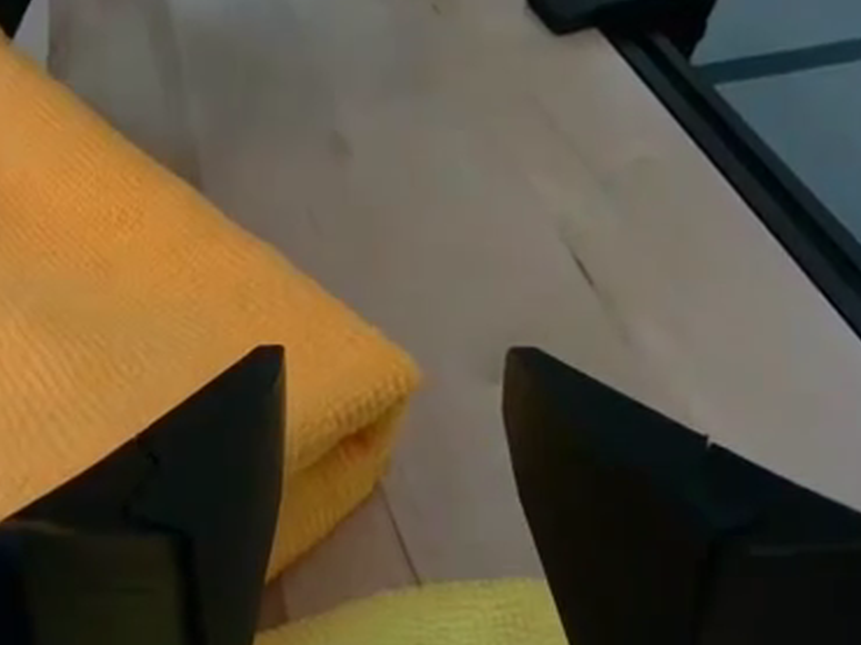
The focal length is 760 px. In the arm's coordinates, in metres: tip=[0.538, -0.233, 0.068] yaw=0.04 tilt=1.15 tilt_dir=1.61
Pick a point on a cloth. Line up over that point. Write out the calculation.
Cloth: pixel (445, 625)
Spot straight below the gripper: (397, 564)
Offset right in the image ≈ 0.007 m
Offset up in the image ≈ -0.014 m
Image right, in the arm's axes = (cos(yaw), sin(yaw)) = (cos(0.04), sin(0.04)) = (0.999, 0.040)
Image up, in the arm's axes = (-sin(yaw), cos(yaw)) = (-0.040, 0.999)
Move = offset right * image right + offset up * image up = 0.007 * (0.999, 0.040) + (-0.014) * (-0.040, 0.999) = (0.008, -0.014) m
New position = tip + move = (0.538, -0.233) + (0.008, -0.014) = (0.546, -0.247) m
Distance to move = sqrt(0.008^2 + (-0.014)^2) = 0.016 m
Lined up already (within 0.02 m)? 0.016 < 0.02, so yes
